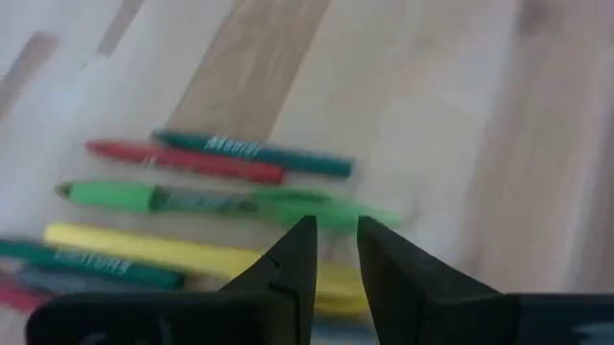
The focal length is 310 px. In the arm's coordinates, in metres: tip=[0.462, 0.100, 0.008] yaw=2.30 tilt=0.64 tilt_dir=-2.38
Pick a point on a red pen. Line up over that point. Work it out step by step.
Red pen: at (129, 151)
Going straight down, the gripper lands at: (336, 232)
Error right in the picture ~ -0.088 m
Error up in the picture ~ 0.034 m
Picture right, in the arm's axes = (cos(yaw), sin(yaw)) = (cos(2.30), sin(2.30)) = (-0.666, 0.746)
Picture up, in the arm's axes = (-sin(yaw), cos(yaw)) = (-0.746, -0.666)
Move = error right * picture right + error up * picture up = -0.088 * (-0.666, 0.746) + 0.034 * (-0.746, -0.666) = (0.033, -0.088) m
New position = tip + move = (0.462, 0.100) + (0.033, -0.088) = (0.495, 0.012) m
Length of the move = sqrt(0.033**2 + (-0.088)**2) = 0.094 m
Lined up before the move (within 0.02 m)? 0.094 >= 0.02, so no
